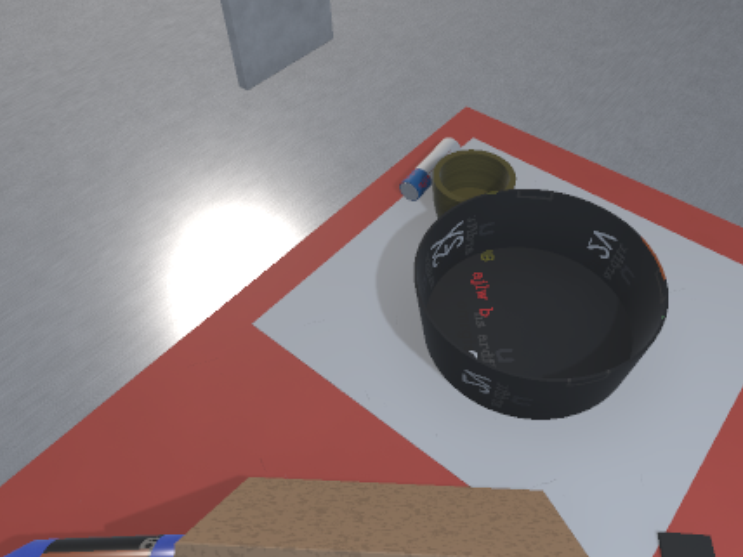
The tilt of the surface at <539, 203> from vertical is 7 deg.
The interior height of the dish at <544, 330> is 4.9 centimetres.
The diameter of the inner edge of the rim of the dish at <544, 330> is 14.6 centimetres.
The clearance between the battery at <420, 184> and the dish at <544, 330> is 6.6 centimetres.
